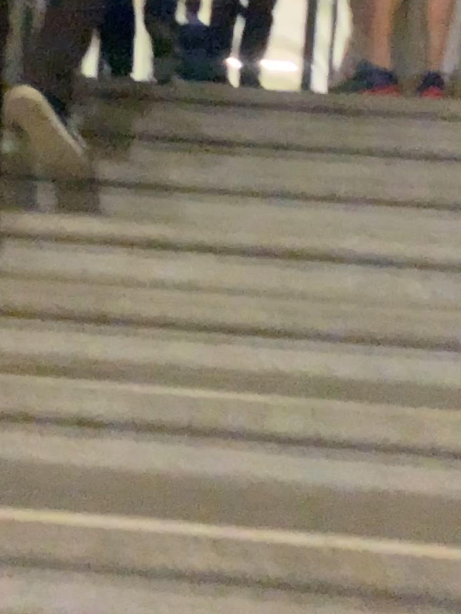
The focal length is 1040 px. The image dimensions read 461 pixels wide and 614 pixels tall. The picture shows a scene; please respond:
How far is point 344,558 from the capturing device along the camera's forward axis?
171 cm

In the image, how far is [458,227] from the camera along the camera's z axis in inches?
111

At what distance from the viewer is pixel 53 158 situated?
2.39 meters

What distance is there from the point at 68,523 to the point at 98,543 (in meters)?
0.07

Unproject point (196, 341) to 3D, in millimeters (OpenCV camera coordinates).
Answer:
(-73, 74, 2303)

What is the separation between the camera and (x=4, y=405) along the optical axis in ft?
6.72

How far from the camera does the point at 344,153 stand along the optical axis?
322 cm

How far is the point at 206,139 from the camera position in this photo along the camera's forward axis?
332 cm

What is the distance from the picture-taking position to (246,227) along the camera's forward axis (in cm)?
277

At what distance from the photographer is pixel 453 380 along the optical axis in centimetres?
226

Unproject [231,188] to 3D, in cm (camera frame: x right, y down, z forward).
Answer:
(0, -34, 300)

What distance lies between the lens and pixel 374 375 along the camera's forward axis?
2.26 metres

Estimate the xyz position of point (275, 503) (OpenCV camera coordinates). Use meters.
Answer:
(0.08, 0.35, 1.91)
